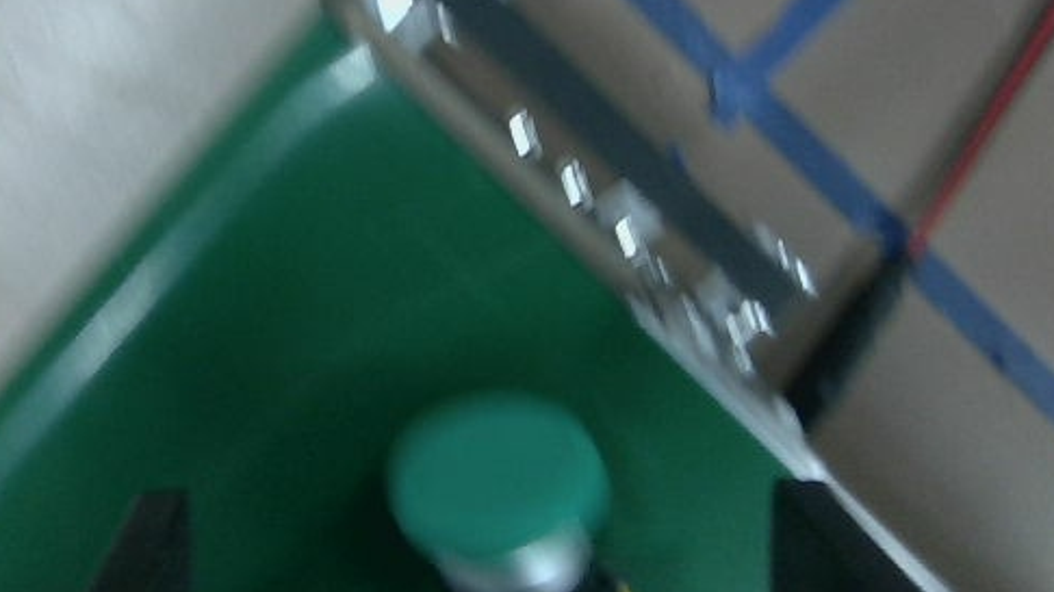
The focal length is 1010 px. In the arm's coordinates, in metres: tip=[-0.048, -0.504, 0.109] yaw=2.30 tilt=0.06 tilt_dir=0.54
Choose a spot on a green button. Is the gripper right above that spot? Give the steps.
Green button: pixel (497, 471)
Where the gripper would land: (457, 383)
Offset right in the picture ≈ 0.008 m
Offset up in the picture ≈ -0.017 m
Picture right, in the arm's axes = (cos(yaw), sin(yaw)) = (cos(2.30), sin(2.30)) = (-0.666, 0.746)
Picture up, in the arm's axes = (-sin(yaw), cos(yaw)) = (-0.746, -0.666)
Move = offset right × picture right + offset up × picture up = 0.008 × (-0.666, 0.746) + (-0.017) × (-0.746, -0.666) = (0.007, 0.017) m
Goal = tip + move = (-0.048, -0.504) + (0.007, 0.017) = (-0.041, -0.487) m
Length of the move = √(0.007² + 0.017²) = 0.018 m
Lined up (within 0.02 m)? 0.018 < 0.02, so yes
